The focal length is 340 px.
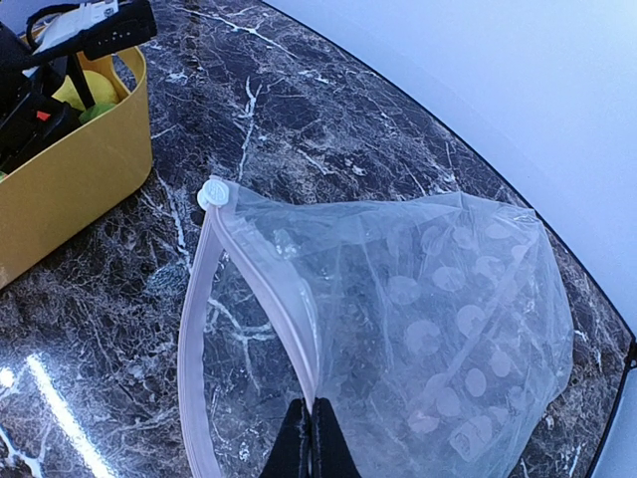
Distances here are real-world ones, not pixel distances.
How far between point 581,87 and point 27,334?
61.8 centimetres

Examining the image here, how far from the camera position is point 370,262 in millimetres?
303

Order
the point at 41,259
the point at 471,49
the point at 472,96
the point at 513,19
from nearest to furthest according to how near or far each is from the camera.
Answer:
the point at 41,259, the point at 513,19, the point at 471,49, the point at 472,96

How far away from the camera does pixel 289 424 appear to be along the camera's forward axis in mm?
76

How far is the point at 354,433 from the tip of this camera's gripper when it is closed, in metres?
0.18

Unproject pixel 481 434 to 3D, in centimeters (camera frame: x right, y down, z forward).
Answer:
(15.4, 17.5, 24.5)

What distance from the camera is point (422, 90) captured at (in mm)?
453

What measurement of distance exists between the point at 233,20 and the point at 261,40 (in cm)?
8.2

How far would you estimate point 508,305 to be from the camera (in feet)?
1.02

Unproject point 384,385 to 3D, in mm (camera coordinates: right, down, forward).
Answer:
(62, 120, 259)

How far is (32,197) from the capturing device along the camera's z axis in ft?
0.60

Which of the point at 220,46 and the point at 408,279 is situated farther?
the point at 220,46

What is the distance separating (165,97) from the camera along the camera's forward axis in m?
0.36

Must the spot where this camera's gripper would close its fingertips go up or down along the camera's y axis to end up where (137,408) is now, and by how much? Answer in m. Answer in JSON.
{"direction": "down", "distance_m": 0.077}

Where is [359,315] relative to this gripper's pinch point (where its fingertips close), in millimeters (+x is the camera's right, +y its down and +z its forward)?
(42, 11, 186)

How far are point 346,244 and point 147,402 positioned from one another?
21.5 centimetres

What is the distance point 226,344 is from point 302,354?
0.18 metres

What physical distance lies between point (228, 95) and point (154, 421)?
355 millimetres

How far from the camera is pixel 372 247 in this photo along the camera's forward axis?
0.31m

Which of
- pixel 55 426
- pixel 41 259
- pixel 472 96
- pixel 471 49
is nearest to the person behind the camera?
pixel 55 426

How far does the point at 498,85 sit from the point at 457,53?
0.226 feet

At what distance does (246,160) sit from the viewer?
0.34 metres

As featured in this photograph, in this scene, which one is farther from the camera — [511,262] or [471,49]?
[471,49]

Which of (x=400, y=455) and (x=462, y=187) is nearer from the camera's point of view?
(x=400, y=455)

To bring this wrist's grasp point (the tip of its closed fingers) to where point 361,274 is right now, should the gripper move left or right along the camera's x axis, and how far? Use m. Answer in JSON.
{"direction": "right", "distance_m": 0.046}

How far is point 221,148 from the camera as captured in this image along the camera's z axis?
34.0 centimetres

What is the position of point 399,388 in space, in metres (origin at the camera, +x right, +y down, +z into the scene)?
(0.075, 0.124, 0.259)
